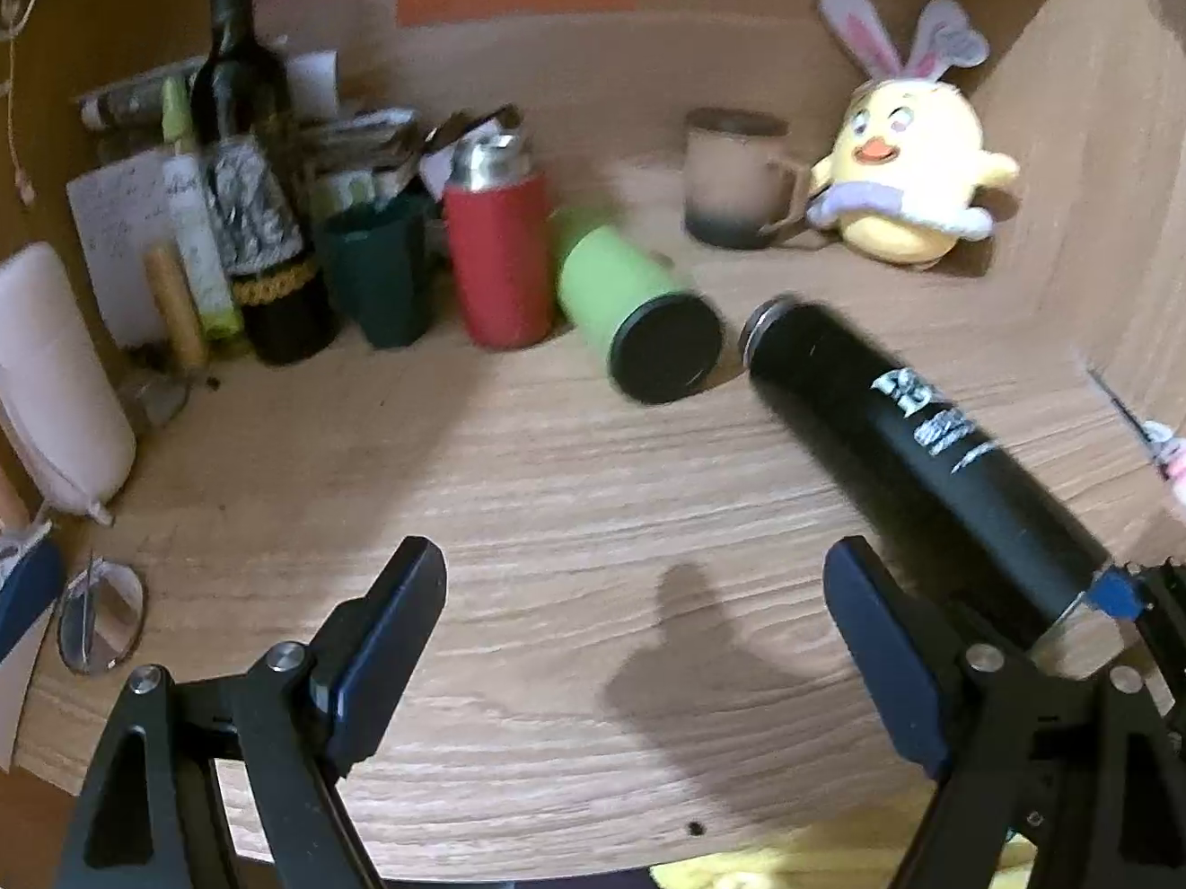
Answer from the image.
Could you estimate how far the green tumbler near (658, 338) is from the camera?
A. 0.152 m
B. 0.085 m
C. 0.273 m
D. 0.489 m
C
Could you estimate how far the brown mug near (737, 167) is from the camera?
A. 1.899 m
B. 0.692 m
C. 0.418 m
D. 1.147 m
C
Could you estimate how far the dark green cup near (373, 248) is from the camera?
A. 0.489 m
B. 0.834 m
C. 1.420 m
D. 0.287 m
D
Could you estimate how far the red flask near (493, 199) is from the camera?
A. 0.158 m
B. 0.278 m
B
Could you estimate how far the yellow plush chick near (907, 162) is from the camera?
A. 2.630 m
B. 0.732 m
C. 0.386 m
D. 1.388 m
C
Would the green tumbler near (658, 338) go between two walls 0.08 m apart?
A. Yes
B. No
A
